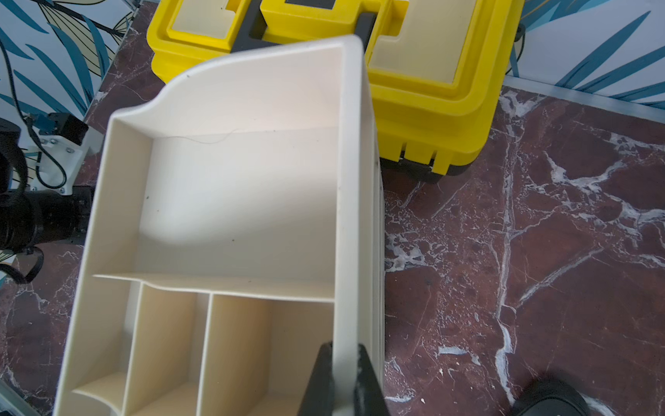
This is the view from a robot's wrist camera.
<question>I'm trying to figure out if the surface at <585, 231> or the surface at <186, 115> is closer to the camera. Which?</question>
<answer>the surface at <186, 115></answer>
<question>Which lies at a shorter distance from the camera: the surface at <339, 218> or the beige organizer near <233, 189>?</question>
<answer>the surface at <339, 218></answer>
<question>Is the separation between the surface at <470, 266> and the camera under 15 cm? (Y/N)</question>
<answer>N</answer>
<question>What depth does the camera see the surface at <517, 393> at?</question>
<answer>30.0 cm</answer>
